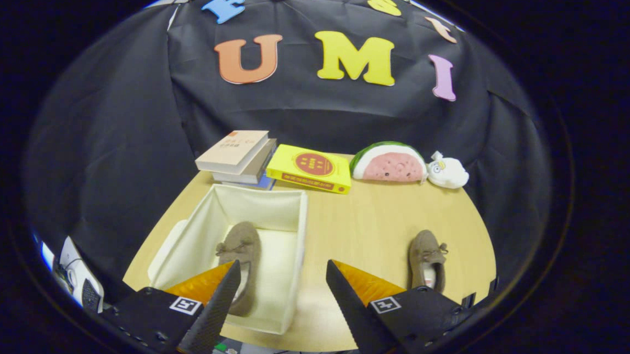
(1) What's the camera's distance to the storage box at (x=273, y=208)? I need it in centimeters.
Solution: Depth: 33 centimeters.
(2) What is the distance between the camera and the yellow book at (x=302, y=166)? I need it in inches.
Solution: I'd estimate 22 inches.
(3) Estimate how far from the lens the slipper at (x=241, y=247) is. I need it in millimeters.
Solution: 291 millimeters.
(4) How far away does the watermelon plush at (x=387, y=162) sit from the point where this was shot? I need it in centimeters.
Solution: Estimated at 52 centimeters.
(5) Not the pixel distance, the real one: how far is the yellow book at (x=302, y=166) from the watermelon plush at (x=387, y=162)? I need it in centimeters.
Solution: That's roughly 29 centimeters.
